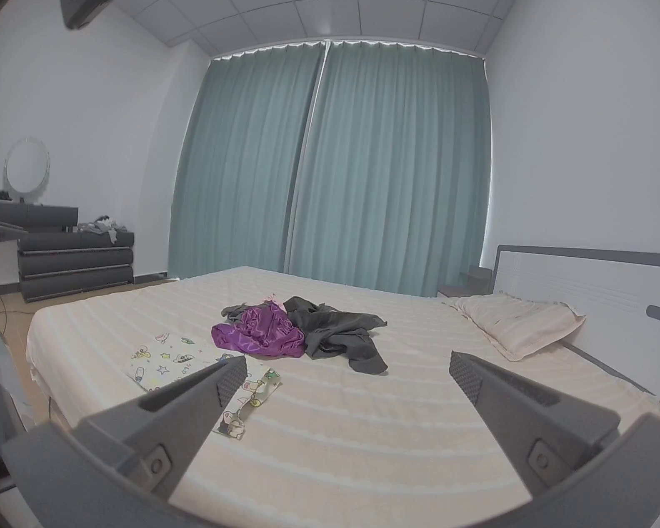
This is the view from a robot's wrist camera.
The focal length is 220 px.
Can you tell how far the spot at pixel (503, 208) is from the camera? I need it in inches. 53.1 inches
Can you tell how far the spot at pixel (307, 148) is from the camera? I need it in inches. 71.8 inches
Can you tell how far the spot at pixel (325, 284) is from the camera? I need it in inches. 60.5 inches
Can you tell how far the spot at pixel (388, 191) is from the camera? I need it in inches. 69.1 inches
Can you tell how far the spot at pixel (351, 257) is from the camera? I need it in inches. 74.3 inches
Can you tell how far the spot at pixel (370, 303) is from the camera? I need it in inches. 46.2 inches
